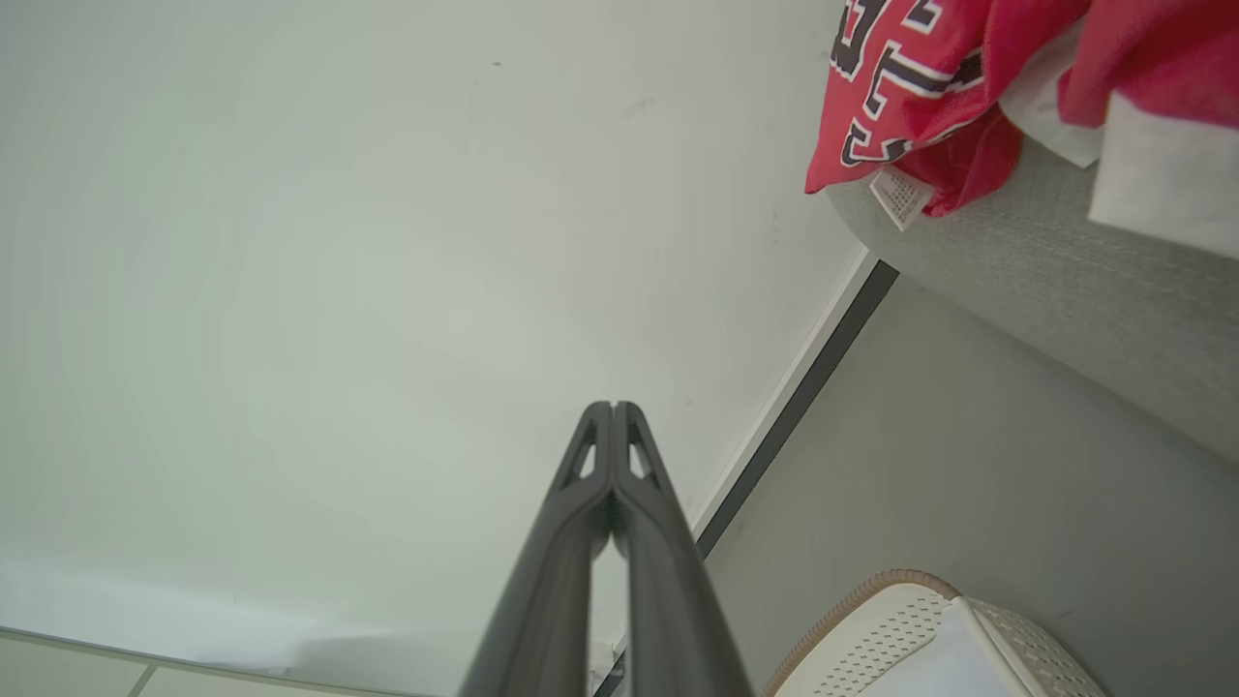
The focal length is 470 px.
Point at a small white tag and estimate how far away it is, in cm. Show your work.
Pixel: (899, 196)
Edge pixels: (875, 175), (919, 212)
Size in pixels = √((919 - 875)² + (212 - 175)²) = 57 px
Actual size ≈ 2.6 cm
Distance from the camera = focal length · actual size / size in pixels = 470 · 2.6 / 57 = 21.4 cm
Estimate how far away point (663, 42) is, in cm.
50.1
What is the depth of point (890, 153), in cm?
18.3
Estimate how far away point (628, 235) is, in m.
0.603
